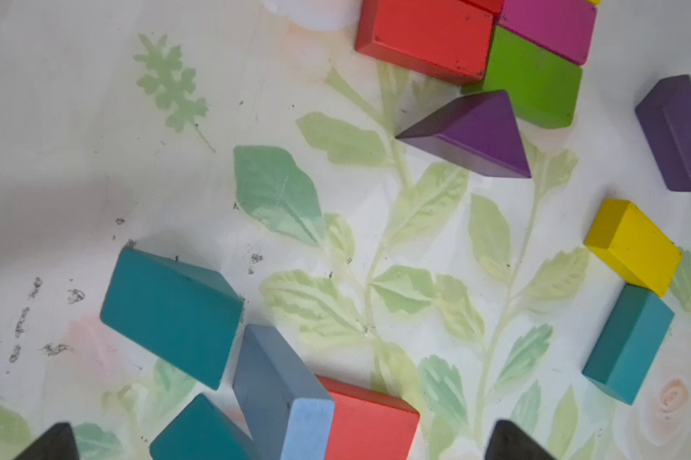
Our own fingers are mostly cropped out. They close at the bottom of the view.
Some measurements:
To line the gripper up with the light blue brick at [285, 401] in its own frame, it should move 0.1 centimeters left and 2.3 centimeters down.
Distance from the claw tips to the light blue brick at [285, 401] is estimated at 3.9 centimeters.
